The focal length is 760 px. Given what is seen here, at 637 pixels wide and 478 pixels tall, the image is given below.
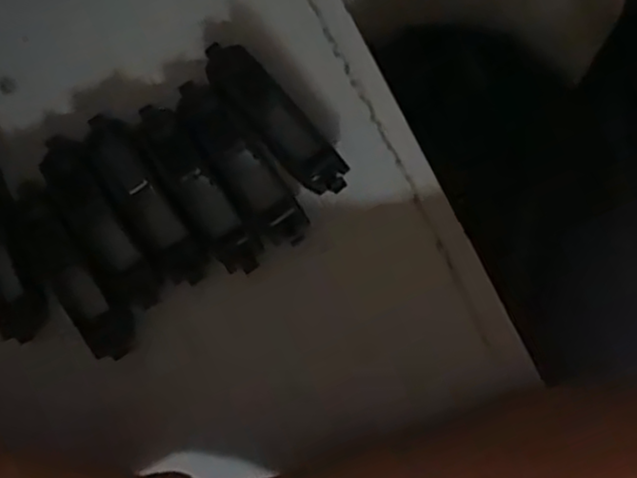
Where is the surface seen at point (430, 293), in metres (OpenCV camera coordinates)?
(0.042, 0.021, 0.285)

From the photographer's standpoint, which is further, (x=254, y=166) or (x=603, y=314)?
(x=603, y=314)

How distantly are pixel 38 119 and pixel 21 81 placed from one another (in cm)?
1.8

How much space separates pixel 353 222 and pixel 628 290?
0.691 feet

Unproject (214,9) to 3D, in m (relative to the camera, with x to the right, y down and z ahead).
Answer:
(-0.041, -0.091, 0.304)

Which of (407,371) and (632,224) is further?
(632,224)

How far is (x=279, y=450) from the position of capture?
0.905 ft

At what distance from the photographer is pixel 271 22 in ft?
0.993

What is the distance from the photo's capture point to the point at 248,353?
28.8 cm

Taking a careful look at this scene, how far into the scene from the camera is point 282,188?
0.287m

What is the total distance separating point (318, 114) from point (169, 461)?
0.141m

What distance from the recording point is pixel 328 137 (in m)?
0.292

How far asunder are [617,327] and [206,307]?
0.247 meters

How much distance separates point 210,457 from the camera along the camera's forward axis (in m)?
0.277

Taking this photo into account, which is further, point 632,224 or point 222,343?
point 632,224

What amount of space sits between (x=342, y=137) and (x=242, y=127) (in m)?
0.038

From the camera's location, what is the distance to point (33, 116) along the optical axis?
0.303 metres

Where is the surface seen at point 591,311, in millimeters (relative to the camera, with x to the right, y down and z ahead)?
(154, 41, 427)

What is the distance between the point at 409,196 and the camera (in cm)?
29.0

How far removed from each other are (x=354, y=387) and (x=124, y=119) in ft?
0.440

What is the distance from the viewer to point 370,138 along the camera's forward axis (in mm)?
293
